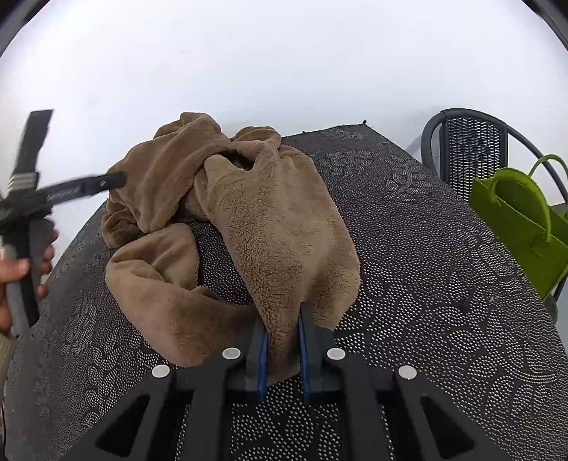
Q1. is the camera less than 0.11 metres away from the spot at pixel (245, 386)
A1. yes

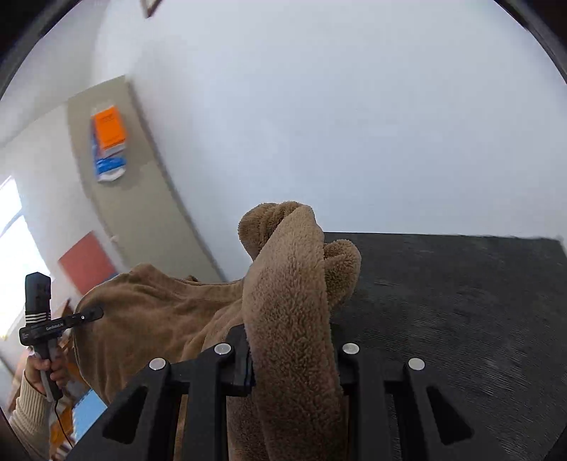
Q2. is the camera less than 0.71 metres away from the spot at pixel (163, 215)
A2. no

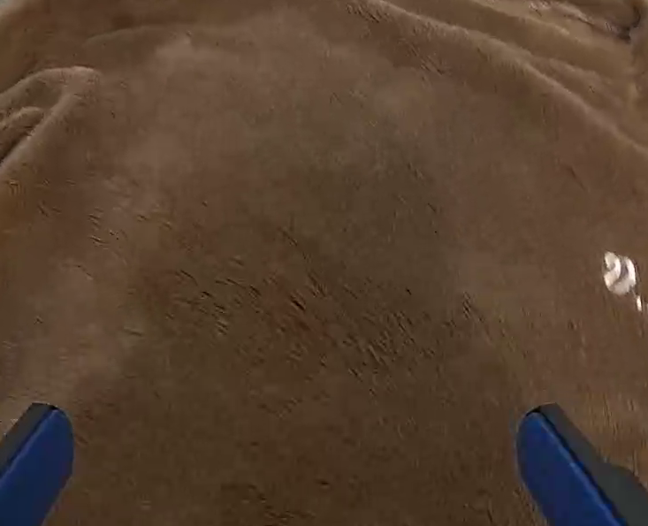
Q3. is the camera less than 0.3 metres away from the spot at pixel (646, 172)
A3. yes

